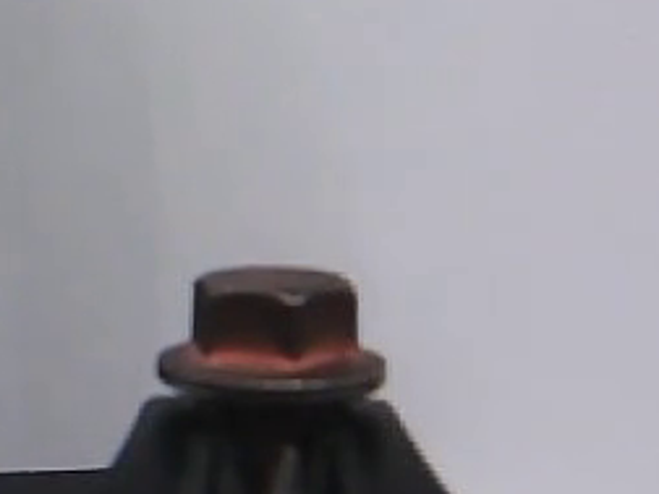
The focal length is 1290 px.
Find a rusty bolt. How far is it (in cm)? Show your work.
Position in the image: (275, 333)
Edge pixels: (271, 267), (271, 393)
Span in pixels = 393 - 267 = 126 px
Physical span ≈ 1.1 cm
Depth = focal length · physical span / span in pixels = 1290 · 1.1 / 126 = 11.3 cm
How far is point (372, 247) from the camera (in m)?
0.936
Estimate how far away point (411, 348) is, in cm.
90.8
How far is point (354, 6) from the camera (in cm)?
95.9
